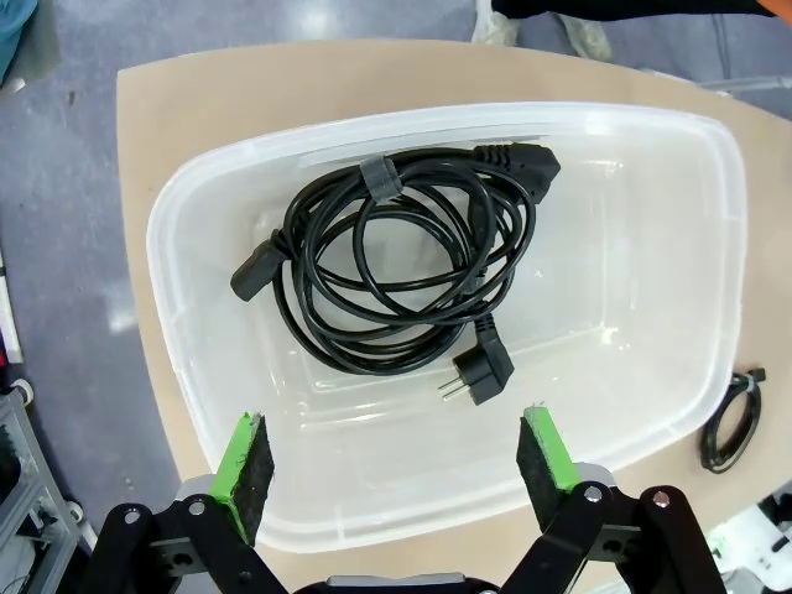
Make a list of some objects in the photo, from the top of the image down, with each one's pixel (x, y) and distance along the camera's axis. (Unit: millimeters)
- black power cable: [479, 204]; 258 mm
- clear plastic bin: [620, 316]; 338 mm
- black power cable: [717, 460]; 421 mm

